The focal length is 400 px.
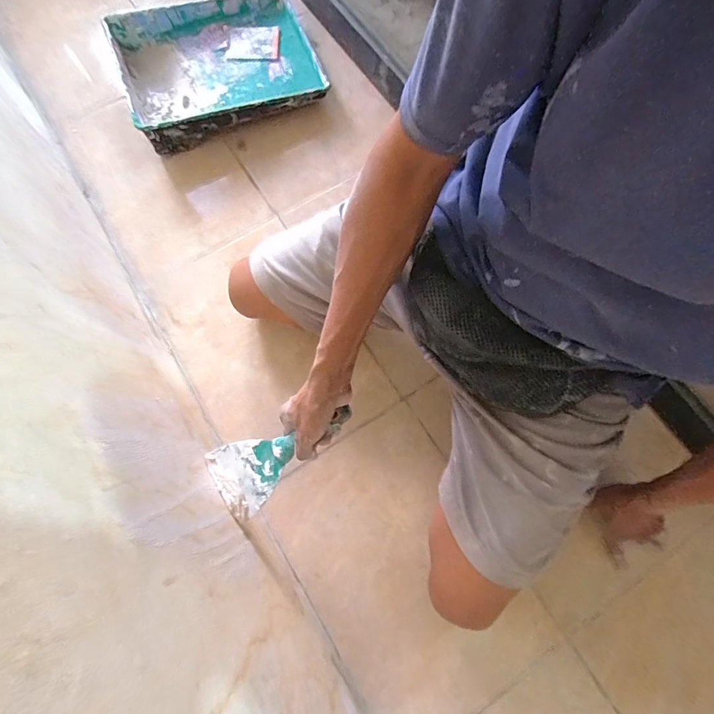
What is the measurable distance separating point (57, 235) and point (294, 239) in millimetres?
292

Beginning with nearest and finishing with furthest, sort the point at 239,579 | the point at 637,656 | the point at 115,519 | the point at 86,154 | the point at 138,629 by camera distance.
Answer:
the point at 138,629 → the point at 115,519 → the point at 239,579 → the point at 637,656 → the point at 86,154

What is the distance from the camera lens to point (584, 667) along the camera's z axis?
517 millimetres

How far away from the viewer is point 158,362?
1.912 ft

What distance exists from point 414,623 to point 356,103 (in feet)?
2.921

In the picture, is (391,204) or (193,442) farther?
(193,442)

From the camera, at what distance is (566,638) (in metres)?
0.524

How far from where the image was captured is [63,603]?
217 mm

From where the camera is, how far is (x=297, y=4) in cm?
88.7

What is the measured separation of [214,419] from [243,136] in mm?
520

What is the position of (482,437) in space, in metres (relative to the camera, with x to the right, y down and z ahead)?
(0.144, 0.093, 0.452)

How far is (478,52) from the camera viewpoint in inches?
9.14

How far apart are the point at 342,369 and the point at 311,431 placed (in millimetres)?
77

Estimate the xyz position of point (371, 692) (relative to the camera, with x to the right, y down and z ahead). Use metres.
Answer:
(0.021, 0.448, 0.527)

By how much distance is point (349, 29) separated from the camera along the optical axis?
0.786 m

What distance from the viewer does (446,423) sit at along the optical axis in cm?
63.3

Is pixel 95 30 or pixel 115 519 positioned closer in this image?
pixel 115 519

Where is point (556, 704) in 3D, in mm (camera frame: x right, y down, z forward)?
(260, 453, 508)

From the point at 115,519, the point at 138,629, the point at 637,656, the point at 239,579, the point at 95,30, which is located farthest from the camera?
the point at 95,30

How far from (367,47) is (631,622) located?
3.454ft

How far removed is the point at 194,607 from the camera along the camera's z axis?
32.4 centimetres

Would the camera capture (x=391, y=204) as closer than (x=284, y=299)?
Yes

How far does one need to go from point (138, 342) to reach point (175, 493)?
0.826ft
